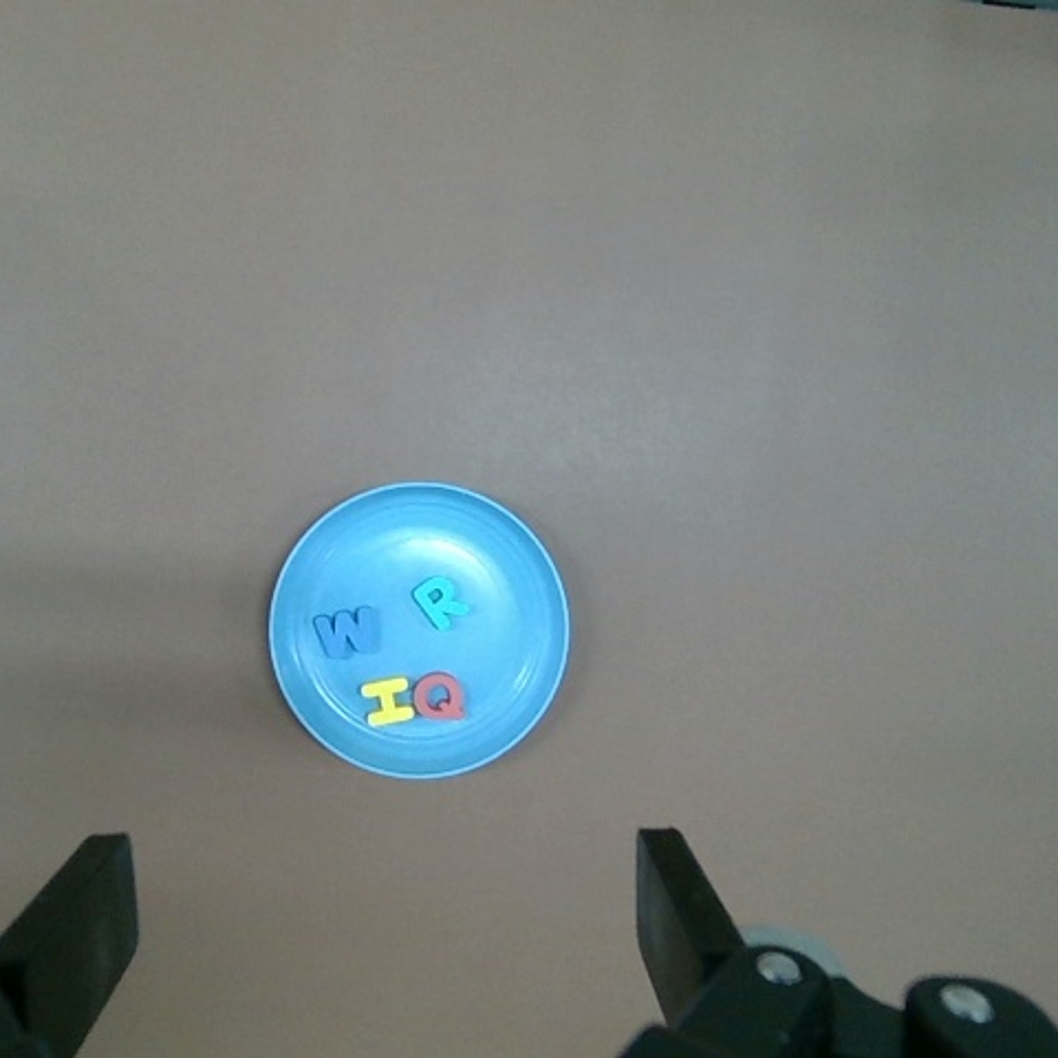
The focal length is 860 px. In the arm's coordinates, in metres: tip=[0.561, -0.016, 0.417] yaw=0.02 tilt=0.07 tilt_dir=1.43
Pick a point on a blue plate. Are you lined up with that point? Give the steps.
Blue plate: at (422, 618)
Going straight down, the gripper lands at: (415, 593)
Gap right in the image: about 0.005 m
Gap up in the image: about -0.018 m
Image right, in the arm's axes = (cos(yaw), sin(yaw)) = (cos(0.02), sin(0.02)) = (1.000, 0.020)
Image up, in the arm's axes = (-sin(yaw), cos(yaw)) = (-0.020, 1.000)
Move = gap right * image right + gap up * image up = 0.005 * (1.000, 0.020) + (-0.018) * (-0.020, 1.000) = (0.005, -0.018) m
Goal = tip + move = (0.561, -0.016) + (0.005, -0.018) = (0.566, -0.034) m
Distance to move = sqrt(0.005^2 + (-0.018)^2) = 0.019 m
Lined up (within 0.02 m)? 0.019 < 0.02, so yes
